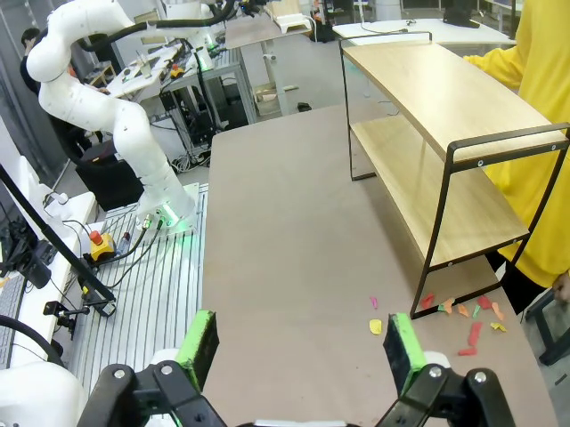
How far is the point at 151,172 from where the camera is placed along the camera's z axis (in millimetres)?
862

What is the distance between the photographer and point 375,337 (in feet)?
1.662

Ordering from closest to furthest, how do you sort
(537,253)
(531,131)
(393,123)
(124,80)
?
(531,131)
(537,253)
(393,123)
(124,80)

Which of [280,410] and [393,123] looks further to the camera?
[393,123]

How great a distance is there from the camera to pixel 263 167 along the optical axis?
95.4 centimetres

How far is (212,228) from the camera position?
33.41 inches

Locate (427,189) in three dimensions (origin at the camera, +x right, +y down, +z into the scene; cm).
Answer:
(23.5, -5.3, 47.4)

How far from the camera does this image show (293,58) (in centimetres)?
337.1

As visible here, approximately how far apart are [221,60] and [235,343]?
6.565 feet

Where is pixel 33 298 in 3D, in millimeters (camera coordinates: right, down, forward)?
(-900, 279, 942)

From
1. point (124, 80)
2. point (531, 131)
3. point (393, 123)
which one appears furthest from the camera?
point (124, 80)

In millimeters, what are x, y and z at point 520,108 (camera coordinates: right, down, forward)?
(277, -131, 281)

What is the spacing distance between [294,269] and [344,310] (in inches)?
5.78

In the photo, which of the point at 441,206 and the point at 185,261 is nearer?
the point at 441,206

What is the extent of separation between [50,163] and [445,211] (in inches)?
154.23

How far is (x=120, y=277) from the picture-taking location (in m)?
0.915

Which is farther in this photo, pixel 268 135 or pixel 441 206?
pixel 268 135

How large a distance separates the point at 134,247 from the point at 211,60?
1.705 metres

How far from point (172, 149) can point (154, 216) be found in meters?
1.611

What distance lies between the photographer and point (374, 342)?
501 mm

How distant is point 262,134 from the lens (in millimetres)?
1089

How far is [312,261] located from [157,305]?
453 millimetres

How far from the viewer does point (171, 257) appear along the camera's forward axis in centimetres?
92.8
